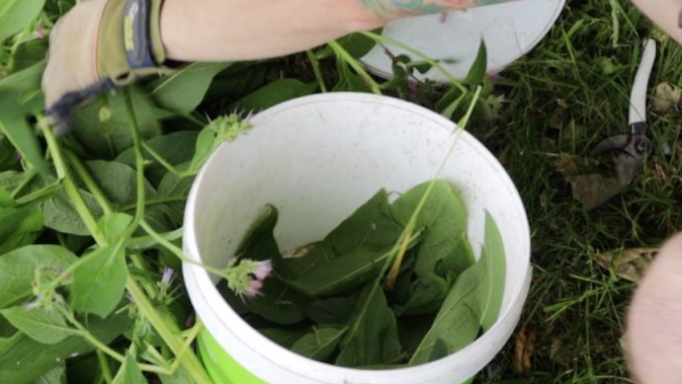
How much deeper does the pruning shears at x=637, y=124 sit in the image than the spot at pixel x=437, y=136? 0.23 meters.
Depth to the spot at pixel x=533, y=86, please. 1.63 meters.
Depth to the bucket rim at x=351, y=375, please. 1.20 meters.
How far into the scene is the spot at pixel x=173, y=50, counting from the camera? 1.23 meters.
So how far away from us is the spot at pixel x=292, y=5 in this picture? 1.17 meters.
